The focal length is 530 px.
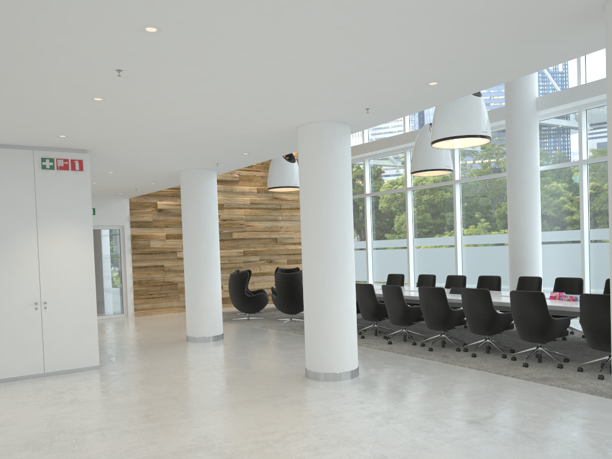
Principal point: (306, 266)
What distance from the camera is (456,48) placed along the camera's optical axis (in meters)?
4.11

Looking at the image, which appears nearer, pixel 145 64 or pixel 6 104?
pixel 145 64

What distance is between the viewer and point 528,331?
671 cm

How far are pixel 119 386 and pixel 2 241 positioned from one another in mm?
2479

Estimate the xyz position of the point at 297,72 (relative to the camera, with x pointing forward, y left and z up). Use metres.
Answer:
(4.53, 0.07, 1.65)

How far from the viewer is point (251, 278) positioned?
15732mm

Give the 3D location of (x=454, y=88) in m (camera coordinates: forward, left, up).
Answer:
(5.16, -1.45, 1.73)

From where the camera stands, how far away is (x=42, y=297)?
714cm

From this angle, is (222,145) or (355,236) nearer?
(222,145)

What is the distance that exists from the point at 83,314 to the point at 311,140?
4.00 metres

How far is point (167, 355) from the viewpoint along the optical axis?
8.35m

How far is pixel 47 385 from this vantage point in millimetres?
6684

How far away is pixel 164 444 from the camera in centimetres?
444

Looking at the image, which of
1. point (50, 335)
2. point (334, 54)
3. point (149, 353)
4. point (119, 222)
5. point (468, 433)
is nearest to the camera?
point (334, 54)

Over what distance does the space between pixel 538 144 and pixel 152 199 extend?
9507mm

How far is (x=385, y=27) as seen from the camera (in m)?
3.67

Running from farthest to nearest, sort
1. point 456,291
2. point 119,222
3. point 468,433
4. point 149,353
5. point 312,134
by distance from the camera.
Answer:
point 119,222
point 456,291
point 149,353
point 312,134
point 468,433

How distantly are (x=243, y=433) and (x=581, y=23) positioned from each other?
4125 millimetres

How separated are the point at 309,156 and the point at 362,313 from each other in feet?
12.5

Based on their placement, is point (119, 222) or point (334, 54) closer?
point (334, 54)

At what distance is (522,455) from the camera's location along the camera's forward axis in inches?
155

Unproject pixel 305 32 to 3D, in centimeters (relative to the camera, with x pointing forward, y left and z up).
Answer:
(370, 1, 163)

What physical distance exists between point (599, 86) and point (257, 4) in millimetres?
9038
